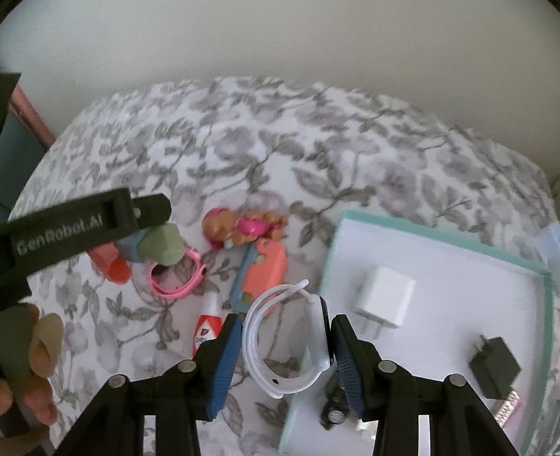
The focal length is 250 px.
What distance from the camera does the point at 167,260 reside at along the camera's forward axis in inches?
4.95

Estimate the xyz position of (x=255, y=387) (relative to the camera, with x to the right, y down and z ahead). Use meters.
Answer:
(-0.022, 0.138, 0.180)

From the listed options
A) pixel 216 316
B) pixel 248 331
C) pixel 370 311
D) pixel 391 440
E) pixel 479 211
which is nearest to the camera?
pixel 391 440

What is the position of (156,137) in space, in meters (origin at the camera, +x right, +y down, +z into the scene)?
(-0.210, -0.160, 0.363)

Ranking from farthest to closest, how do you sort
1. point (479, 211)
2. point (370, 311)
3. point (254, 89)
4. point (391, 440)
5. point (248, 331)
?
point (254, 89) > point (479, 211) > point (370, 311) > point (248, 331) > point (391, 440)

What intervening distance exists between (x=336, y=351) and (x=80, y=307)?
0.323 metres

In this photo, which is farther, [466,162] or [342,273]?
[466,162]

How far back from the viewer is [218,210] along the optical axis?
231mm

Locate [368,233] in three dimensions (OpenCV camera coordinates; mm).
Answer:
(87, 4, 230)

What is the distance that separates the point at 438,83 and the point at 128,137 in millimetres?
575

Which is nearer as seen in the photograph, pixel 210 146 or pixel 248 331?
pixel 248 331

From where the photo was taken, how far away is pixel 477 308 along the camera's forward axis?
180mm

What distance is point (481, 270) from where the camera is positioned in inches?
7.75

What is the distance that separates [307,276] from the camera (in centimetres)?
22.4

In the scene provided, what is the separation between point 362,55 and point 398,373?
1.504 feet

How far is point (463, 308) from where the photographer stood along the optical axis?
18.4 centimetres

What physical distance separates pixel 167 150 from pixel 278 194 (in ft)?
0.663

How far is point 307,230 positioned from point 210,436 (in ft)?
0.745

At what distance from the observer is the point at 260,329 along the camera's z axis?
8.09 inches

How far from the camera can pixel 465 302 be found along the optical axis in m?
0.186

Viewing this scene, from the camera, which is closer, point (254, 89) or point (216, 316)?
point (216, 316)

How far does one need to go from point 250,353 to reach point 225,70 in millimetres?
535

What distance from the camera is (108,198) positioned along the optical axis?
2.67 inches
